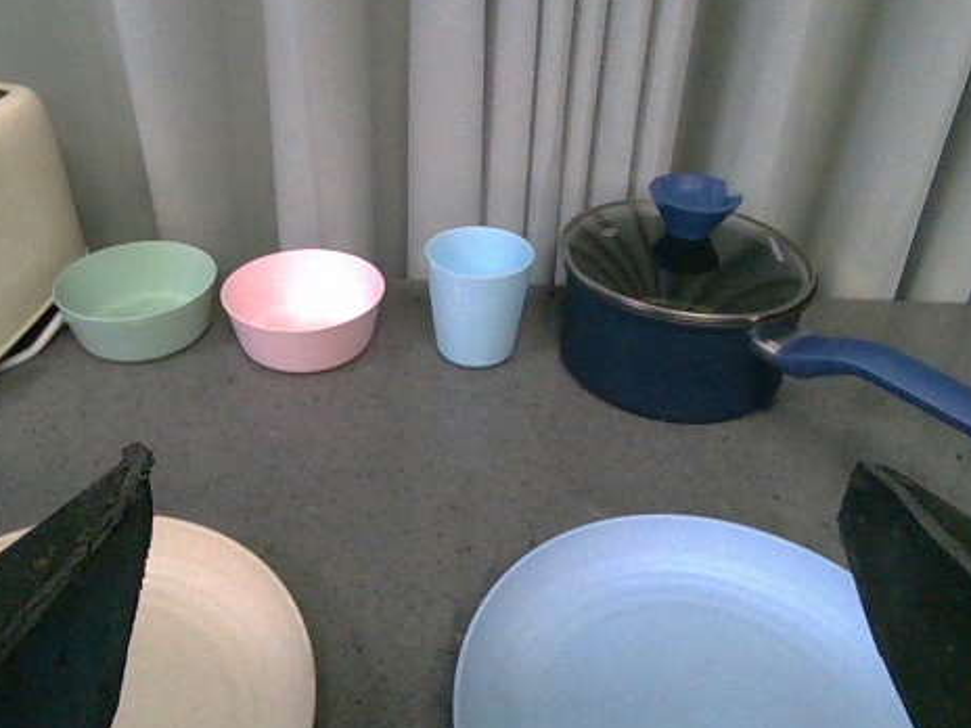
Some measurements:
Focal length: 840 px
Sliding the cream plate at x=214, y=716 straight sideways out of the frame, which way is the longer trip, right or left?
right

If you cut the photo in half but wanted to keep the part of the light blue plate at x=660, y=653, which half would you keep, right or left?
right

